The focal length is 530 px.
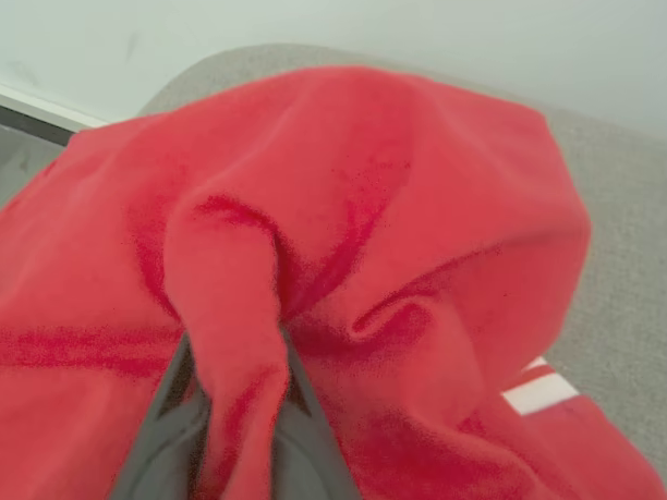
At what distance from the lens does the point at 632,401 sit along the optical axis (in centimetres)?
19.0

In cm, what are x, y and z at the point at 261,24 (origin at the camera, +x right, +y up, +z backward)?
(-6.3, 19.2, -47.1)

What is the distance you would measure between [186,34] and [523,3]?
27.5 centimetres

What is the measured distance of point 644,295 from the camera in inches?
8.78

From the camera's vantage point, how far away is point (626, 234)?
9.67 inches

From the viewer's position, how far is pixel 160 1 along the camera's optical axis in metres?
0.478

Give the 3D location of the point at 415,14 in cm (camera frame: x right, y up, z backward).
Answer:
(5.9, 17.6, -43.8)

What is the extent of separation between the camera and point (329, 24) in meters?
0.459

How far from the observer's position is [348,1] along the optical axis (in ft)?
1.458

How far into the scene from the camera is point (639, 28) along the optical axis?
1.344 feet

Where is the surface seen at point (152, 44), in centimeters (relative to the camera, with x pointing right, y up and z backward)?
(-17.3, 19.8, -50.5)

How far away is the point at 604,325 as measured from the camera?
210mm

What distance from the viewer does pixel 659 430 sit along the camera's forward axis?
18.5 cm
